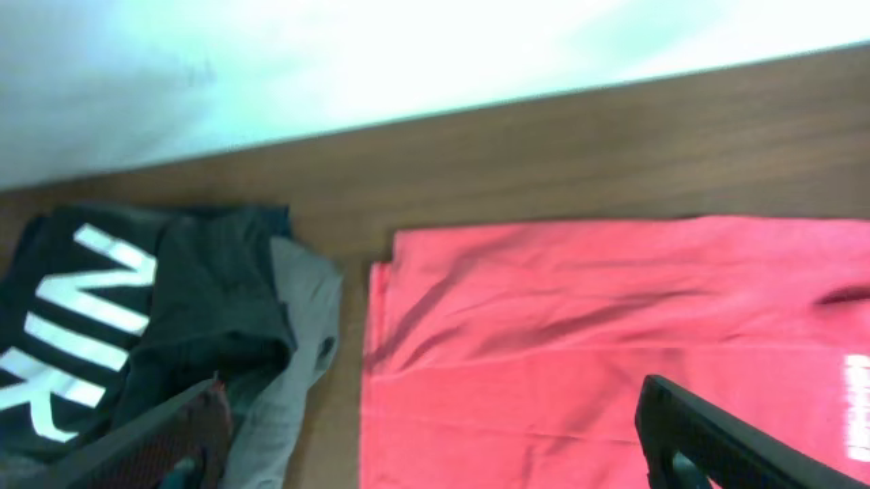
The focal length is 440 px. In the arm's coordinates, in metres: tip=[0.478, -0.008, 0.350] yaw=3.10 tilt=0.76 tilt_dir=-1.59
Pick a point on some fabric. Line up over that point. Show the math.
Fabric: at (530, 314)
Going straight down, the gripper lands at: (441, 386)
Offset right in the image ≈ 0.092 m
Offset up in the image ≈ 0.071 m
Image right, in the arm's axes = (cos(yaw), sin(yaw)) = (cos(3.10), sin(3.10)) = (-0.999, 0.042)
Image up, in the arm's axes = (-sin(yaw), cos(yaw)) = (-0.042, -0.999)
Move = offset right × image right + offset up × image up = 0.092 × (-0.999, 0.042) + 0.071 × (-0.042, -0.999) = (-0.095, -0.067) m
Target = tip + move = (0.478, -0.008) + (-0.095, -0.067) = (0.383, -0.075) m
Length of the move = √((-0.095)² + (-0.067)²) = 0.116 m
Already lined up (within 0.02 m)? 0.116 ≥ 0.02, so no
